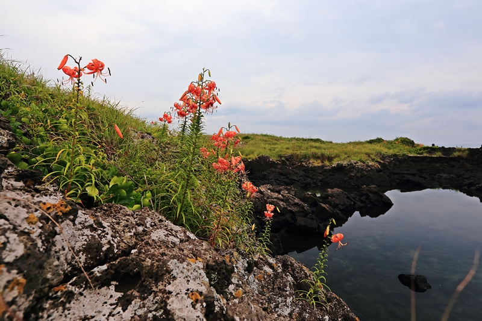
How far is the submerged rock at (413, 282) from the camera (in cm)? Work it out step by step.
Opposite edges: (400, 282), (429, 284)
True size ≈ 28.4 cm
Apparent size = √((429 − 400)² + (284 − 282)²) = 29 px
Focal length ≈ 290 px
Distance from the camera = focal length × true size ÷ apparent size = 290 × 28.4 ÷ 29 = 284.0 cm
